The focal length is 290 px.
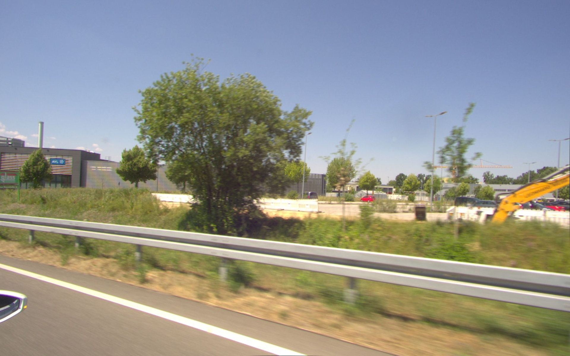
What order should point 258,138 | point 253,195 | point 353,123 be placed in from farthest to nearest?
1. point 253,195
2. point 353,123
3. point 258,138

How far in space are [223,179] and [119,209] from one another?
36.1ft

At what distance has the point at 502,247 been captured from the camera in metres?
9.89

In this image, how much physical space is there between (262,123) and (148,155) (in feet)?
19.4

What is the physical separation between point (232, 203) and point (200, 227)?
3.23m

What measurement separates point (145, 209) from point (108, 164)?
73.0 m

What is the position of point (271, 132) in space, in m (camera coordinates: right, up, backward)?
(-0.65, 2.29, -13.53)

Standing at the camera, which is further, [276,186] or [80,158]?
[80,158]

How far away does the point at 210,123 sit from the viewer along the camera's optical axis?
1345 cm

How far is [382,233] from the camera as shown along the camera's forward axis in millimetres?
11636

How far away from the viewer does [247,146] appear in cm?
1395

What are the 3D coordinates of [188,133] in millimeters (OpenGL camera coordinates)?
(-4743, 2383, -14292)

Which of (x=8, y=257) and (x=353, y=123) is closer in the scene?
(x=8, y=257)

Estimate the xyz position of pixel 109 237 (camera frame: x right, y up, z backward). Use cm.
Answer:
(-334, -98, -555)

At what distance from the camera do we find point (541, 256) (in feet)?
29.8

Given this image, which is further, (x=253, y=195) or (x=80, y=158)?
(x=80, y=158)

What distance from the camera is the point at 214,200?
14507 millimetres

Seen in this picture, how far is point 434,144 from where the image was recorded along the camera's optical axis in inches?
1235

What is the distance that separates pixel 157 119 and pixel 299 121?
6.54 metres

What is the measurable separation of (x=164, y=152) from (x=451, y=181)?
1300cm

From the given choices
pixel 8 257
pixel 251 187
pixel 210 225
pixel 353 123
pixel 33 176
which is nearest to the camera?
pixel 8 257

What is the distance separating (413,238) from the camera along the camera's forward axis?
1088 cm

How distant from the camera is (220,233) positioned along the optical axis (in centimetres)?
1391
